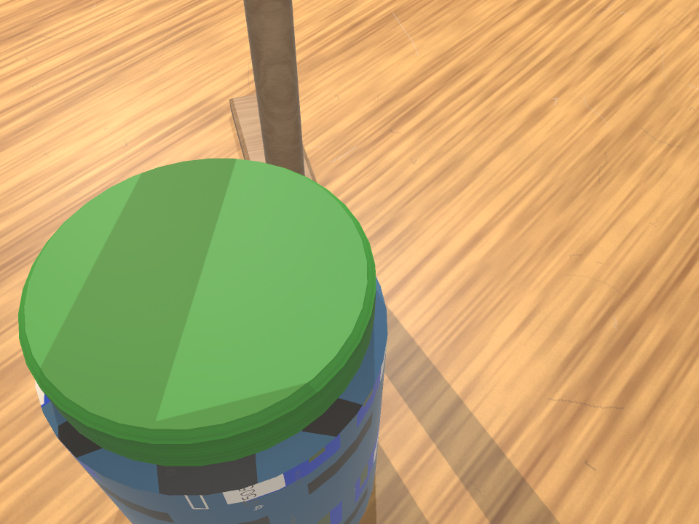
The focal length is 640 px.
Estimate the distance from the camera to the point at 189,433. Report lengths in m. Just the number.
0.118
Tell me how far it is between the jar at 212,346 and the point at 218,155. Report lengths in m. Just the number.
0.221
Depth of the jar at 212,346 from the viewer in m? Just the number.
0.129
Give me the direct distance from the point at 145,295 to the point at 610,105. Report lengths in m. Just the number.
0.309
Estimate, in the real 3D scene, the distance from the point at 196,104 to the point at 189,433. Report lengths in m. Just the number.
0.276
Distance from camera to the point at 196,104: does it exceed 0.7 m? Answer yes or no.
No.
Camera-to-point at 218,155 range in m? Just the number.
0.333
